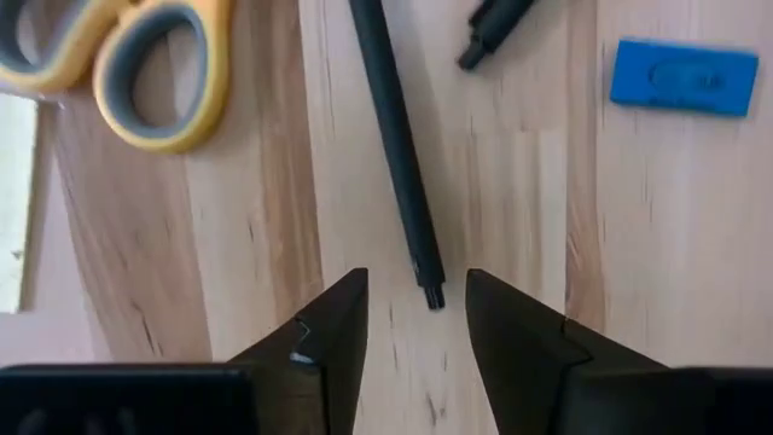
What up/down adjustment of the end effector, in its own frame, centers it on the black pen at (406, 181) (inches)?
up by 0.9 inches

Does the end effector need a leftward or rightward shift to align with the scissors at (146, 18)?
left

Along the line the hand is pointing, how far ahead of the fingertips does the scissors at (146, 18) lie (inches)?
1.4 inches

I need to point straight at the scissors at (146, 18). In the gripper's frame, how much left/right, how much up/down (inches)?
left by 3.3 inches and up by 2.9 inches

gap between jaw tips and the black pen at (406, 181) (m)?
0.038 meters

